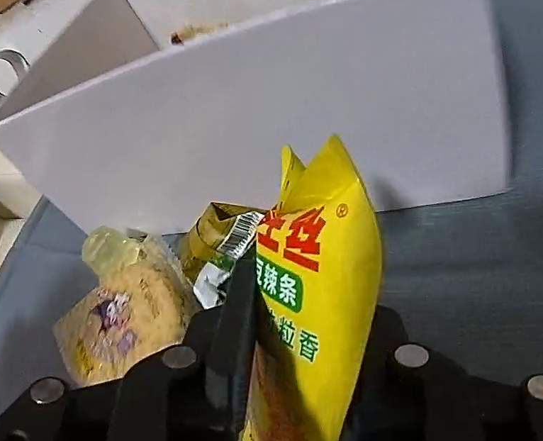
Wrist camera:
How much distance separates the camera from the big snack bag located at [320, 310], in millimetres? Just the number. 83
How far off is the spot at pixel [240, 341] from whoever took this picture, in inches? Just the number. 3.3
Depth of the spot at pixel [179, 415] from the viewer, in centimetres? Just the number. 7.1
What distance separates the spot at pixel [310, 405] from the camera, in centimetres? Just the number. 8.2
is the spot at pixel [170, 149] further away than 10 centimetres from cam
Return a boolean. true
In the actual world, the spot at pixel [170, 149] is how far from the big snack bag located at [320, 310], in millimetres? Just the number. 145
